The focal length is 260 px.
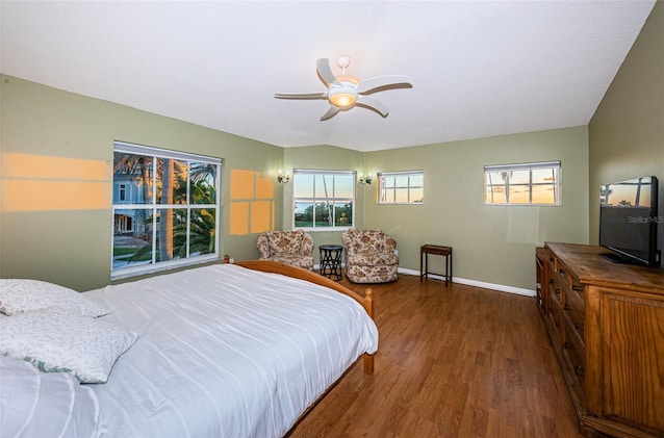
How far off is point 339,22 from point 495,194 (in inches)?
156

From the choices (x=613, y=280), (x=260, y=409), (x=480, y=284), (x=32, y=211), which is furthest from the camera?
(x=480, y=284)

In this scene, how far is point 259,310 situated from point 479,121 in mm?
3751

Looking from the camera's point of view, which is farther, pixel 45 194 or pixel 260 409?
pixel 45 194

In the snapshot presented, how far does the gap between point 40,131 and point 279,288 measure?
2.84m

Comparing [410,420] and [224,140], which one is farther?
[224,140]

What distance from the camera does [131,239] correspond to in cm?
341

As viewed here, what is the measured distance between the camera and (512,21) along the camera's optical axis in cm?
177

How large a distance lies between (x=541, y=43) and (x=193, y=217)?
14.6ft

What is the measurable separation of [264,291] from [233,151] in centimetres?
308

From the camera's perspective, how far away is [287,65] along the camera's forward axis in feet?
7.46

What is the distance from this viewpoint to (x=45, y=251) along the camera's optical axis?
103 inches

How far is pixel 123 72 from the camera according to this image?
7.81 feet

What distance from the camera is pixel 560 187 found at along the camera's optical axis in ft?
13.0

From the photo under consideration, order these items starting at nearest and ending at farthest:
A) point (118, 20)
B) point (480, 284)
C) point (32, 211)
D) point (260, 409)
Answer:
point (260, 409)
point (118, 20)
point (32, 211)
point (480, 284)

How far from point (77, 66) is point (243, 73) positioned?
1386 mm

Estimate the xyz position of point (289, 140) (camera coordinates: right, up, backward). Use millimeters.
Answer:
(-771, 1428, -4807)

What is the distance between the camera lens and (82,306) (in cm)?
152

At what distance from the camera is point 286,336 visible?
4.48 ft

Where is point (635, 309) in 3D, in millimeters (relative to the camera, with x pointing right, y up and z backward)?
(1629, -486, -1409)

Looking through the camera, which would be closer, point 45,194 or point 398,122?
point 45,194

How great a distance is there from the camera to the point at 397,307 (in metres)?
3.59

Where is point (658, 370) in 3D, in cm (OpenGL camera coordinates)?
(169, -79, -136)
